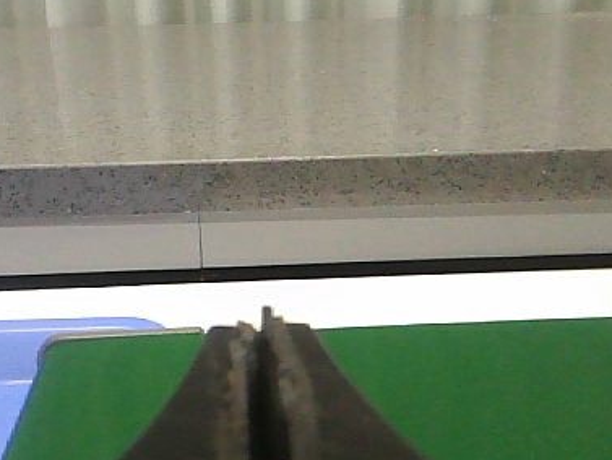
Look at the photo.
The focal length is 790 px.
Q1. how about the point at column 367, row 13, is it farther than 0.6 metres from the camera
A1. Yes.

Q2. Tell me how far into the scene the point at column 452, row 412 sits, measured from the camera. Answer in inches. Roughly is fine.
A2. Approx. 13 inches.

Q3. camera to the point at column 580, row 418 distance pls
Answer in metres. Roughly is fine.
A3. Approx. 0.33 metres.

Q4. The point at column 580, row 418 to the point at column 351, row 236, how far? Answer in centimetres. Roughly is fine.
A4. Approx. 27 centimetres.

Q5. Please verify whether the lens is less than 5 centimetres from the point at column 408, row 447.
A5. No.

